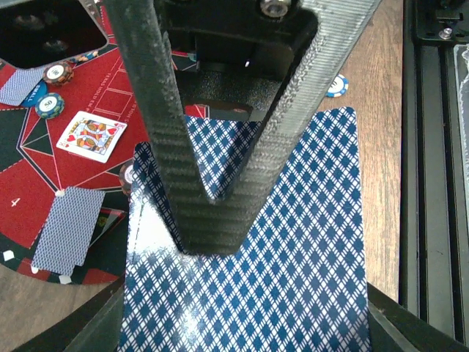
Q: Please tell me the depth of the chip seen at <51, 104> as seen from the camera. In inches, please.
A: Depth: 16.1 in.
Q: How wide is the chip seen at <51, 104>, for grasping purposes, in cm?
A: Approximately 4.0 cm.
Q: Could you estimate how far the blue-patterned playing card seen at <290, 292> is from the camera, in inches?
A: Depth: 2.7 in.
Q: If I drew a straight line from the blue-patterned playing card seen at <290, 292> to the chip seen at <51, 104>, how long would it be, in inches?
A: Around 18.2 in.
